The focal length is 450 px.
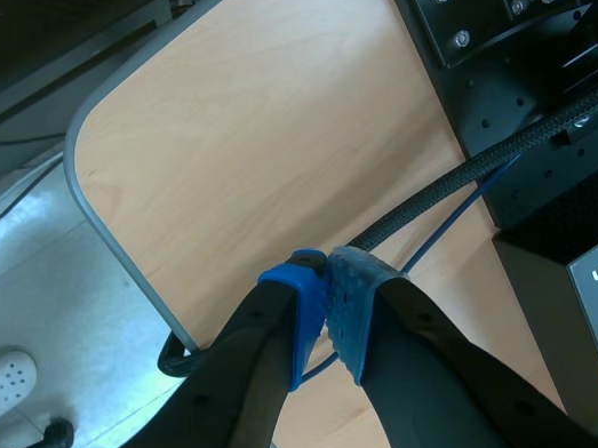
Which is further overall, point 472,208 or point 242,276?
point 472,208

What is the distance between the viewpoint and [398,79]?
1.025ft

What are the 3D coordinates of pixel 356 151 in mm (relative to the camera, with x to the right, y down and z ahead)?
(39, -50, 315)

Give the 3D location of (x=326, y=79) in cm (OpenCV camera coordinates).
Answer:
(1.8, -9.5, 30.1)

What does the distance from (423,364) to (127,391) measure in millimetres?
1161

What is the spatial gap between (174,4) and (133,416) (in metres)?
0.989

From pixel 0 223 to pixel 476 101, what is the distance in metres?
1.011

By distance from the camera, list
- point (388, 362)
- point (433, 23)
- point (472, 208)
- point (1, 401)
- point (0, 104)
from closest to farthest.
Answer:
point (388, 362) → point (433, 23) → point (472, 208) → point (0, 104) → point (1, 401)

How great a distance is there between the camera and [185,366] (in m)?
0.307

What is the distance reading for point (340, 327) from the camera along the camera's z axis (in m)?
0.125

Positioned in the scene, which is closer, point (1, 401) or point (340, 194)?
point (340, 194)

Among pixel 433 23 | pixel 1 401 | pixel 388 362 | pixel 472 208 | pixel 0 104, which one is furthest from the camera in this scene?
pixel 1 401

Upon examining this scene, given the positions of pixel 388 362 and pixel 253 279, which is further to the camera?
pixel 253 279

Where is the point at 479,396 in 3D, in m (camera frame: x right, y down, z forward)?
(0.028, 0.027, 0.069)

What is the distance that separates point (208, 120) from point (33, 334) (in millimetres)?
972

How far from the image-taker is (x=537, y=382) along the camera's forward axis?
1.266 feet

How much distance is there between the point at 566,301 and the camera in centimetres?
29.8

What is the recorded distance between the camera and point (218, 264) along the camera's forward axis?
309 mm

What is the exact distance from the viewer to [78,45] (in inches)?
17.14

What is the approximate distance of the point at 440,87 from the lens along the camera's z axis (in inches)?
12.34

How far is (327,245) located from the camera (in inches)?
12.67

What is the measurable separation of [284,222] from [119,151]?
116 mm

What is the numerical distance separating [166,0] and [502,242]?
0.398 meters
